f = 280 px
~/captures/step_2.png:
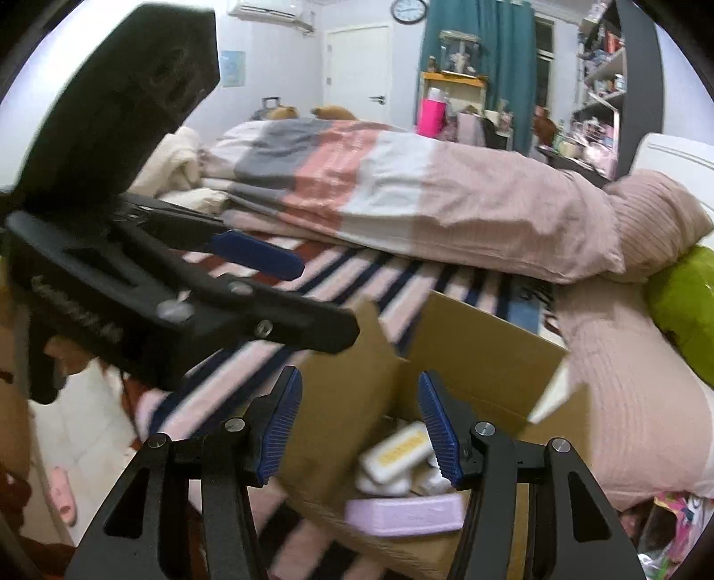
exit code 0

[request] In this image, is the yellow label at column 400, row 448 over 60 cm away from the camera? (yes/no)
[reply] No.
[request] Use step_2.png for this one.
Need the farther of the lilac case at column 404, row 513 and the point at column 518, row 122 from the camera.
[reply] point at column 518, row 122
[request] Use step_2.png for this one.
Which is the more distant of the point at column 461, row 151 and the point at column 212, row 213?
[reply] point at column 212, row 213
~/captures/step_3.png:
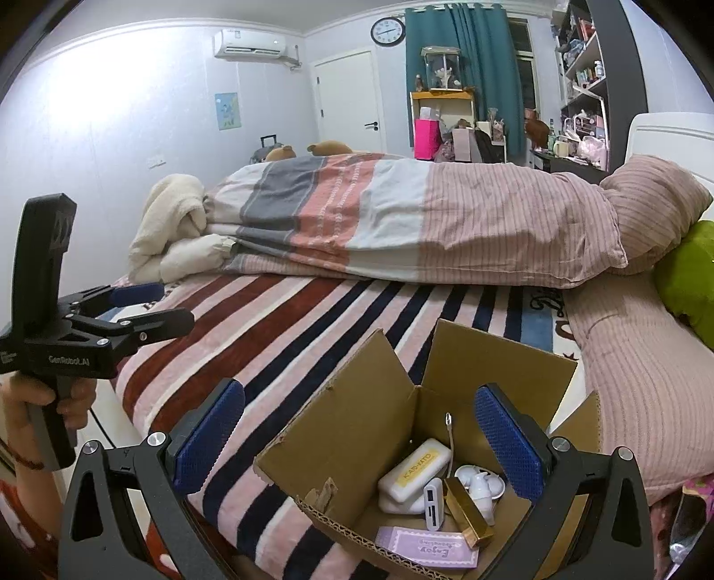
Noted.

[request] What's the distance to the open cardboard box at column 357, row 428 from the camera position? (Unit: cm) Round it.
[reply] 19
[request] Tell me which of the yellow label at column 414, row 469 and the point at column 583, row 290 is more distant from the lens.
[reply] point at column 583, row 290
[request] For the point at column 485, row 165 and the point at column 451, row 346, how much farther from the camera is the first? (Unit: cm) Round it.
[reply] 33
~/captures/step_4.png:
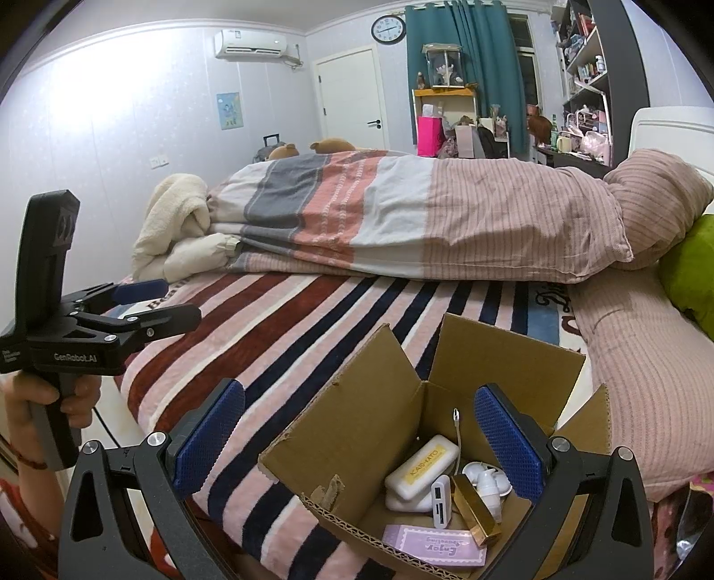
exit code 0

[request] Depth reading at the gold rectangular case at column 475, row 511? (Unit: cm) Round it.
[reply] 18
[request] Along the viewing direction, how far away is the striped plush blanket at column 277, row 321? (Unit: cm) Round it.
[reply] 53
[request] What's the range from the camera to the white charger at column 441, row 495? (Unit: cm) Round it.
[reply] 20
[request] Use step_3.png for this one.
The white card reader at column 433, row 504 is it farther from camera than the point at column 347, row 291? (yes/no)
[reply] No.
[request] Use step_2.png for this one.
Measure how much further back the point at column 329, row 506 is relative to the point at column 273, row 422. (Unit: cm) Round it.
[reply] 13
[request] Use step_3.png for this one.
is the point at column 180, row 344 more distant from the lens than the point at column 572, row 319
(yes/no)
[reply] Yes.
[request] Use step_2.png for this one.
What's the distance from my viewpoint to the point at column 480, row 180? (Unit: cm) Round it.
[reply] 49
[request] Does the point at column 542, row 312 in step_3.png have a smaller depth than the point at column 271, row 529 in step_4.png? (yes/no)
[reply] No.
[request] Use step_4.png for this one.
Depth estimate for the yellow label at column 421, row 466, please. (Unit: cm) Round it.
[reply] 23
